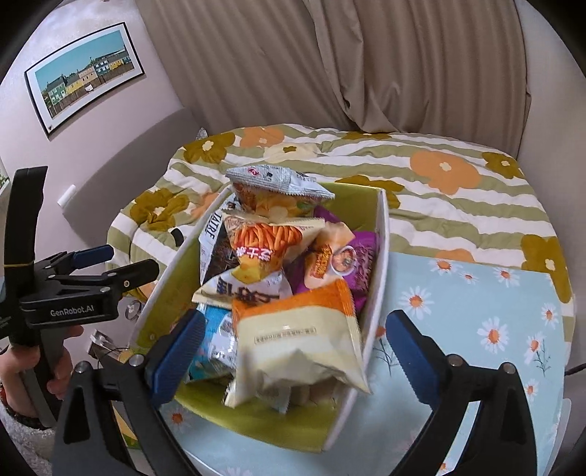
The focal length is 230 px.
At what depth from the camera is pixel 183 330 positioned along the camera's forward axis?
0.293 ft

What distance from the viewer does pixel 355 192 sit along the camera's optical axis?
0.285 m

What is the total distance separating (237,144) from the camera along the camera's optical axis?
3.429 ft

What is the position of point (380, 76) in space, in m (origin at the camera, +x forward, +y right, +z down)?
(0.801, 0.429, -0.855)

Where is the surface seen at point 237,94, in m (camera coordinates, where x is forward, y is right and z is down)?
(1.102, -0.342, -0.951)

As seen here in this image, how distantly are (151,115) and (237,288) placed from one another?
4.775 feet

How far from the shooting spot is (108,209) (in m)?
0.822

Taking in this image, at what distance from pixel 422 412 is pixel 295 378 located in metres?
0.198

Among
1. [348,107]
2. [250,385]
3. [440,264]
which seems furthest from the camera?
[348,107]

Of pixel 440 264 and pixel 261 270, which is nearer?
pixel 261 270

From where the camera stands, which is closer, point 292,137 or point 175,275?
point 175,275

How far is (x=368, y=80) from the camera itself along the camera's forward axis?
83.1 cm

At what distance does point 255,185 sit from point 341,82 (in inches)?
41.82

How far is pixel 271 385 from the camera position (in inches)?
5.39

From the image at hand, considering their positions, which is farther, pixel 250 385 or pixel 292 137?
pixel 292 137

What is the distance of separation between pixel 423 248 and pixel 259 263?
0.504m

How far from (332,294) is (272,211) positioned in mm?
108

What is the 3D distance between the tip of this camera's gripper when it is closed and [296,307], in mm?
24

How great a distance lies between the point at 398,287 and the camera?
0.301 meters

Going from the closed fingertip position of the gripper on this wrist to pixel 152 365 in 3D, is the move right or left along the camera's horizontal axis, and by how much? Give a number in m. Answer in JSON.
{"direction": "left", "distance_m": 0.056}

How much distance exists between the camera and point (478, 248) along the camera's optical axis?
47.4 cm

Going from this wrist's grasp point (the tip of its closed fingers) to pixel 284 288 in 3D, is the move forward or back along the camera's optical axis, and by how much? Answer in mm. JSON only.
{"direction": "forward", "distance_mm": 66}

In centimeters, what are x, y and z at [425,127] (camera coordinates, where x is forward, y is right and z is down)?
(94.4, 72.5, -67.5)

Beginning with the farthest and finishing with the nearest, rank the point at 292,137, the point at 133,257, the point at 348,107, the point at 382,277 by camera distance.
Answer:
1. the point at 292,137
2. the point at 348,107
3. the point at 133,257
4. the point at 382,277

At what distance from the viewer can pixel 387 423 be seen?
192mm

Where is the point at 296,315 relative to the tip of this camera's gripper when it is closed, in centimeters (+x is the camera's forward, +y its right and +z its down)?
(2.0, 0.1, 0.8)
